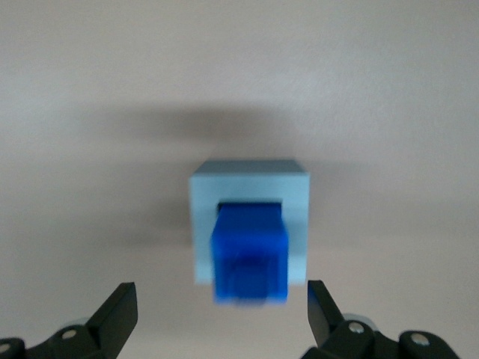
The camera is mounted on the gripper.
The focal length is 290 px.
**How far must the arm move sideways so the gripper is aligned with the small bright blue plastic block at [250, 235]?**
1.4 centimetres right

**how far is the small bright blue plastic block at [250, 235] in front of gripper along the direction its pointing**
2.0 centimetres

